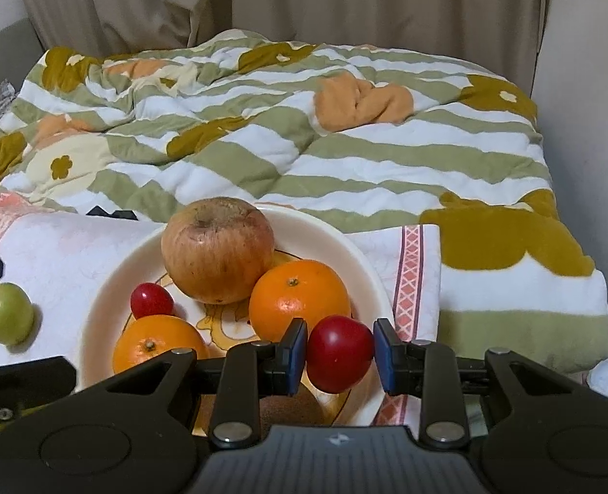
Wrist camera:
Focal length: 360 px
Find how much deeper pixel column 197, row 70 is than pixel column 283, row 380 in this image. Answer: ~34.1 inches
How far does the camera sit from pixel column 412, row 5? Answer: ~39.1 inches
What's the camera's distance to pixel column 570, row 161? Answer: ~28.1 inches
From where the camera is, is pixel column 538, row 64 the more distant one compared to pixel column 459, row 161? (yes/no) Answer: Yes
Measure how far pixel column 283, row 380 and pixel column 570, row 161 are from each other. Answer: ~37.2 inches
